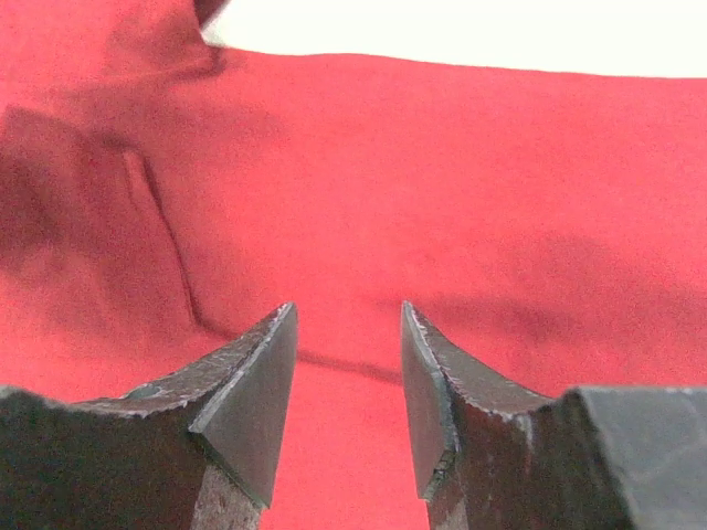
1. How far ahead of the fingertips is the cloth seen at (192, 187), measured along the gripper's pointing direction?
About 10.4 cm
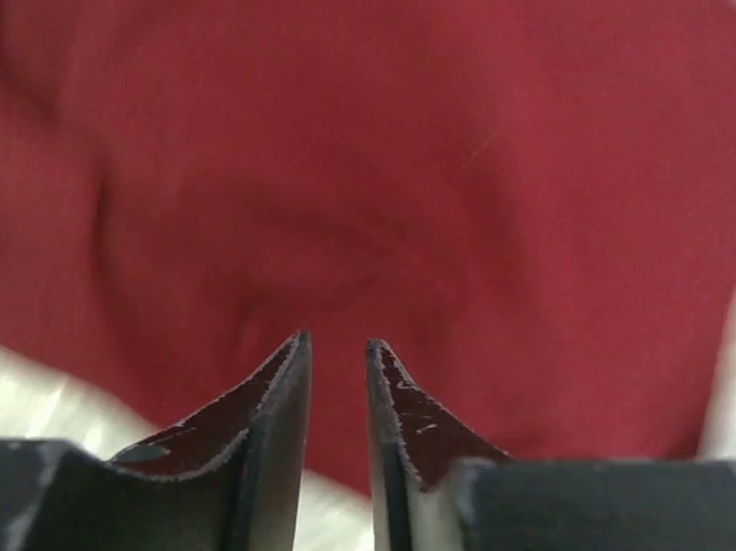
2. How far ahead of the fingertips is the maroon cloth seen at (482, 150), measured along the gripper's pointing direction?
About 19.3 cm
